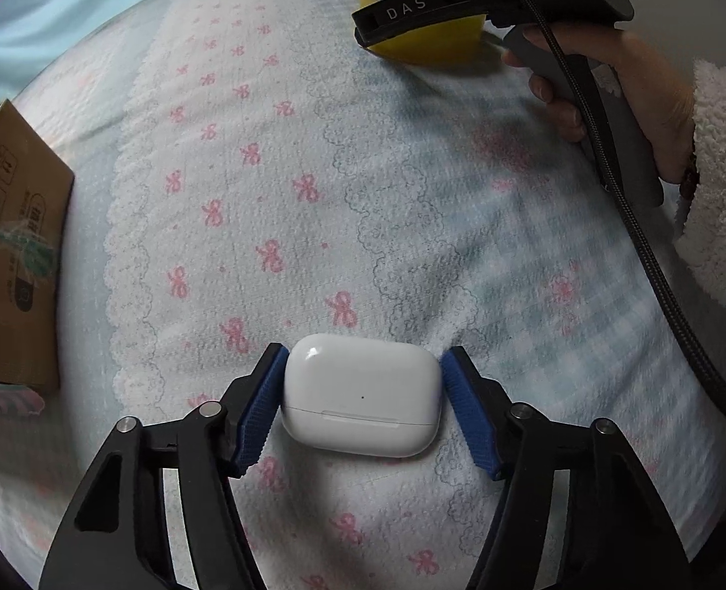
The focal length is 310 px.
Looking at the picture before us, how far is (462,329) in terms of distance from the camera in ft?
0.38

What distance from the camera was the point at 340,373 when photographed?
10.2 cm

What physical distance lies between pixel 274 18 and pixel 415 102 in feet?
0.57

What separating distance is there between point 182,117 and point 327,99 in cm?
9.7

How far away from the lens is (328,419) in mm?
98

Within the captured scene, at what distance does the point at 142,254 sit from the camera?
127mm

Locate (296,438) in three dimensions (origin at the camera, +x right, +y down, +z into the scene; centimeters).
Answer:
(-2.4, 5.2, 10.0)

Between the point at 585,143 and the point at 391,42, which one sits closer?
the point at 585,143

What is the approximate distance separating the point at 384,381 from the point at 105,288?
0.15 meters

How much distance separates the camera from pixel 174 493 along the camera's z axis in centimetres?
9.6

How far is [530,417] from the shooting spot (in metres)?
0.07

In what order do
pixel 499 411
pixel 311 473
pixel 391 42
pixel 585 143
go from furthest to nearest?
pixel 391 42 > pixel 585 143 > pixel 311 473 > pixel 499 411

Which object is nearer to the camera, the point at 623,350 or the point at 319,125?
the point at 623,350

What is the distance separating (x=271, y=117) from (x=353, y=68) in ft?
0.21

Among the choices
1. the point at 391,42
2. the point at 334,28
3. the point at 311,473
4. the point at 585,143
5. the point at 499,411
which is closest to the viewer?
the point at 499,411

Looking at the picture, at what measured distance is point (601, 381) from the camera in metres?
0.10

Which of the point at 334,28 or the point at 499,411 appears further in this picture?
the point at 334,28

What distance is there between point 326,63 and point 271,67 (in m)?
0.04

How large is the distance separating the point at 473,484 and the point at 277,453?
76 millimetres

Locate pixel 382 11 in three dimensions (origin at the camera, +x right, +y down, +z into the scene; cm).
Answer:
(0.9, -13.9, 10.2)

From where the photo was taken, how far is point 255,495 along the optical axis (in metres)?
0.10

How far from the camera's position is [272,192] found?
13.4 centimetres

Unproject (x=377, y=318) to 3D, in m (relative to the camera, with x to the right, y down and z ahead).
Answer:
(0.006, 0.009, 0.119)
